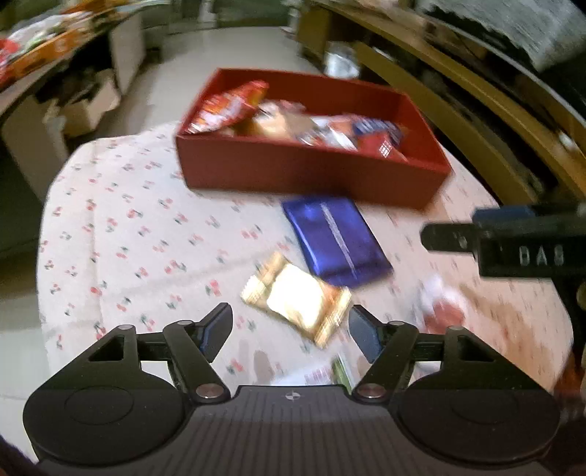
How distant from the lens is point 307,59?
4.276ft

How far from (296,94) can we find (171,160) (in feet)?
0.66

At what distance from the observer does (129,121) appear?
0.81 meters

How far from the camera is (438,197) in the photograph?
12.63 inches

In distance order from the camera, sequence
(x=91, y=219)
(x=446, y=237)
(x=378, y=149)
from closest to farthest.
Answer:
(x=446, y=237)
(x=91, y=219)
(x=378, y=149)

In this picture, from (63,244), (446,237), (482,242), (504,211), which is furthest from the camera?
(63,244)

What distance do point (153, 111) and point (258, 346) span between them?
3.340 feet

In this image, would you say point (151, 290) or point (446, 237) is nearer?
point (446, 237)

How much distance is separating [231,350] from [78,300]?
0.483ft

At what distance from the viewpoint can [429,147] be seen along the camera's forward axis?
0.29 meters

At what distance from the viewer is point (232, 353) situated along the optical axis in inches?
7.57

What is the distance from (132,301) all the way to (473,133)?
0.56m

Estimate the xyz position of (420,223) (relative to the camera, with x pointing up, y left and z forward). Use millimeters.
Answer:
(27, -147, 289)

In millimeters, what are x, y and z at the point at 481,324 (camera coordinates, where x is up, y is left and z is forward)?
(-81, -198, 227)

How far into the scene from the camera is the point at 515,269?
3.17 inches

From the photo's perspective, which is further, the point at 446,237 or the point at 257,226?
the point at 257,226

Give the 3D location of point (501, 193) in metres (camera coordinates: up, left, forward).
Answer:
(0.091, -0.356, 0.361)

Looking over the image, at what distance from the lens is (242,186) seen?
0.27 metres

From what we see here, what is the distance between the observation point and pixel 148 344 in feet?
0.28

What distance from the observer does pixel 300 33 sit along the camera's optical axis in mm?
1183

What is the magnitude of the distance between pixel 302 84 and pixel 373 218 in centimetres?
22.0

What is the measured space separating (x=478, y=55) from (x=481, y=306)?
0.86m

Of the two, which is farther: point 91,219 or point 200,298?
point 91,219
